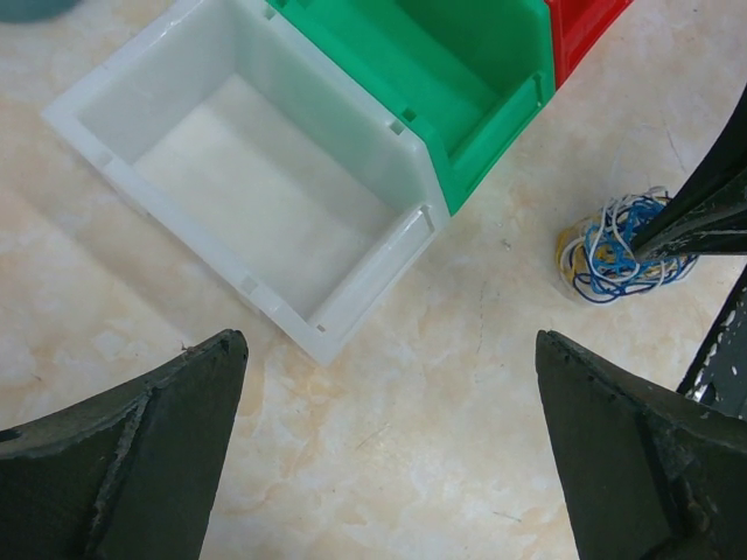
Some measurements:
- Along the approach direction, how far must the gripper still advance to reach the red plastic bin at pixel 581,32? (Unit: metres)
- around 0.267 m
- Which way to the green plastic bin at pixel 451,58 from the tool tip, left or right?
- right
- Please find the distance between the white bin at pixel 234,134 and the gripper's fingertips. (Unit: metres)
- around 0.230 m
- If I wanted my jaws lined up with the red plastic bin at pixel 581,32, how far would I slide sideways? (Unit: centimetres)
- right by 13.1 cm
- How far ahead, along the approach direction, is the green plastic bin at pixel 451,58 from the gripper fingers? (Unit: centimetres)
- around 27.4 cm
